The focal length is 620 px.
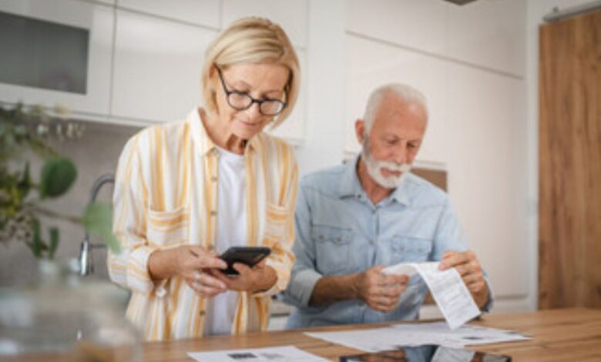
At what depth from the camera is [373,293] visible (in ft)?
5.31

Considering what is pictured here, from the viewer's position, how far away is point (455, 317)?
59.6 inches

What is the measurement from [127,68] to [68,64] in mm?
214

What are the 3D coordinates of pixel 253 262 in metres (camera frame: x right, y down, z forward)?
(-0.10, 0.17, 1.26)

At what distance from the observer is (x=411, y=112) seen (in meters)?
2.10

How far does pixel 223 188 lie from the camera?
1.52 m

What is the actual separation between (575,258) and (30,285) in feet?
11.5

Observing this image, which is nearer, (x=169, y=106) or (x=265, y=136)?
(x=265, y=136)

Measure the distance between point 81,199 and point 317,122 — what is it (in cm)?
112

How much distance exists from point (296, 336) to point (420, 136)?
1.01 metres

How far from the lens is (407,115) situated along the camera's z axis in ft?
6.85

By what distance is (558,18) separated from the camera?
3.59m

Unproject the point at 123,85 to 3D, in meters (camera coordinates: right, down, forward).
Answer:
(-0.68, -0.37, 2.39)

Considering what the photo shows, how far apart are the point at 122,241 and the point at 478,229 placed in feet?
8.57

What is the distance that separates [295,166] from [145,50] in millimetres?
1138

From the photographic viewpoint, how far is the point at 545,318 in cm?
176

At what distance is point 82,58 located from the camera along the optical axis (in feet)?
7.65

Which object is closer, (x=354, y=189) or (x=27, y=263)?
(x=354, y=189)

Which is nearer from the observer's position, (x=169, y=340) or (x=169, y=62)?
(x=169, y=340)

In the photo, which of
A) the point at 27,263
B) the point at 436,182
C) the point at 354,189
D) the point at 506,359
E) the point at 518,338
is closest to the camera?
the point at 506,359

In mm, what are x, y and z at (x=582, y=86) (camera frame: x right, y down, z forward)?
(1567, -524, 3430)

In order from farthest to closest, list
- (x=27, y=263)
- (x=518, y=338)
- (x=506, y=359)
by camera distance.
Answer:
1. (x=27, y=263)
2. (x=518, y=338)
3. (x=506, y=359)

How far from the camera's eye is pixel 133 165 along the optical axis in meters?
1.38
